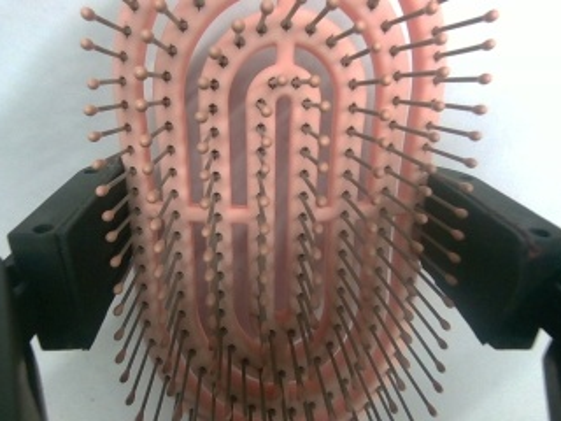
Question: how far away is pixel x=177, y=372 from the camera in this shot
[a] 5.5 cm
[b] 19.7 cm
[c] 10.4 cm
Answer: [c] 10.4 cm

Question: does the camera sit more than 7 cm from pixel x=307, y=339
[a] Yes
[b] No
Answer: [a] Yes

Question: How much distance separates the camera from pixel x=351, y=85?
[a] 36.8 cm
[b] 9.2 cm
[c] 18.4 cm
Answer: [b] 9.2 cm

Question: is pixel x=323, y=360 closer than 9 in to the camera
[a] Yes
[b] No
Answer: [a] Yes

